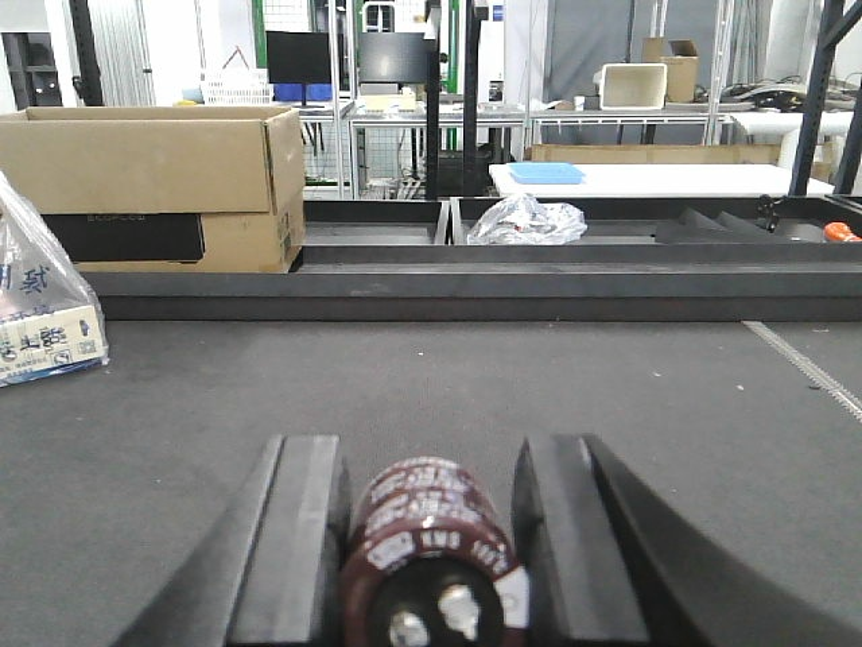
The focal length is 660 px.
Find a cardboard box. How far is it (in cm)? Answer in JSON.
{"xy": [117, 171], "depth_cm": 90.4}
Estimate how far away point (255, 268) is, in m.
0.973
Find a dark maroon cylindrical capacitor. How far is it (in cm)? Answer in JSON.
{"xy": [433, 576], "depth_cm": 8.7}
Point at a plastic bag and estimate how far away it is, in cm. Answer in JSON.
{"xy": [519, 219], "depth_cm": 156.9}
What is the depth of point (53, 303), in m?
0.797
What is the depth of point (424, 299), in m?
0.945
